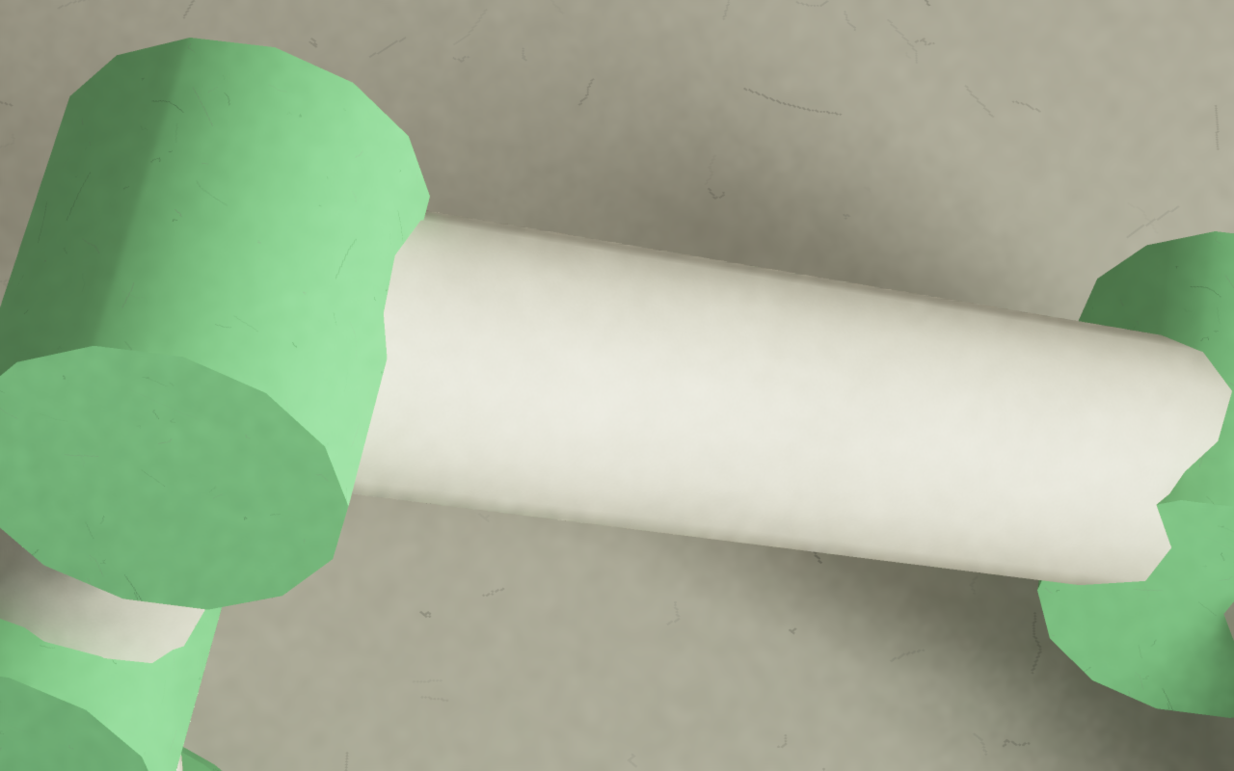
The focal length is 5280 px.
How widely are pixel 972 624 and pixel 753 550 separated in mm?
70

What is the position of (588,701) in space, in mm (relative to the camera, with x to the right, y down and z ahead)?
(-8, 92, 1544)

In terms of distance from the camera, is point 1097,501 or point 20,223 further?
point 20,223

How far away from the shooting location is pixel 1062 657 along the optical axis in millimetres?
1556

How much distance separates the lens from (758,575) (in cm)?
157.6

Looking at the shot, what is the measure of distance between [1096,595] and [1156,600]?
0.017 meters

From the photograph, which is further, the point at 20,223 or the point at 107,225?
the point at 20,223

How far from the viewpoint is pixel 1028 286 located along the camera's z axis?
5.426 ft

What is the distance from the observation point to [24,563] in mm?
1295

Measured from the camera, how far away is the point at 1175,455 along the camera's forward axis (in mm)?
1428

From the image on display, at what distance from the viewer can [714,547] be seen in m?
1.583

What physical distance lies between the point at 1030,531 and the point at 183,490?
0.895ft

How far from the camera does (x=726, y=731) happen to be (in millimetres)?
1537

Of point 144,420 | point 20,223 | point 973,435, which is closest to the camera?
point 144,420

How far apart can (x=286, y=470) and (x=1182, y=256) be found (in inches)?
14.15

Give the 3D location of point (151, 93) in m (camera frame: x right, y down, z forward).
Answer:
(-0.111, -0.069, 1.258)

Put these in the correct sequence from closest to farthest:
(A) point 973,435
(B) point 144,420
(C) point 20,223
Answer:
(B) point 144,420
(A) point 973,435
(C) point 20,223

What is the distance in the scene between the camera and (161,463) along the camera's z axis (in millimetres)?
1228

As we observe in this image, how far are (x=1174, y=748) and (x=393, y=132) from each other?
37.6 centimetres

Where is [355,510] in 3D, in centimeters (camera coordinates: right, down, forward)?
(-7.9, 3.8, 159.2)

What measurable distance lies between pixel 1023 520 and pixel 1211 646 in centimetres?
9.4

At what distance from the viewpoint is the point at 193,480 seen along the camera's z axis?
123.1 centimetres

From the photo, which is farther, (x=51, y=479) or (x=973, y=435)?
(x=973, y=435)
